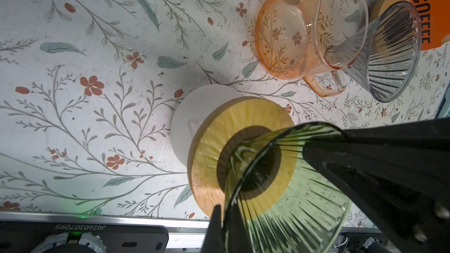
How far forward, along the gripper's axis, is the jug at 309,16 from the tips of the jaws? about 4.9 in
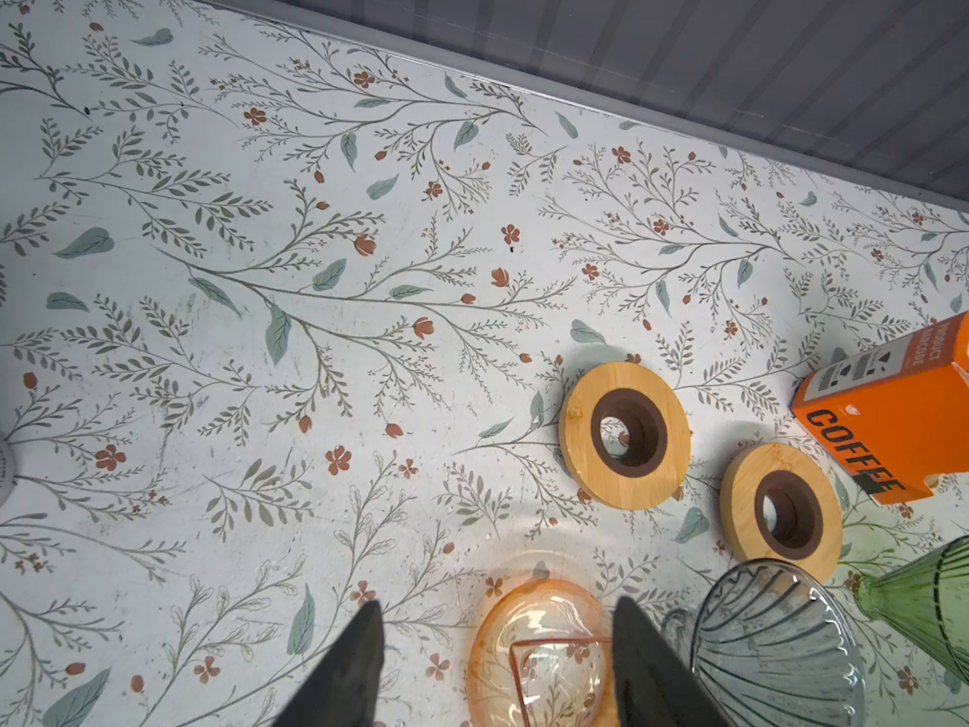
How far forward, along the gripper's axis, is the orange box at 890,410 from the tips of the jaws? about 8.1 in
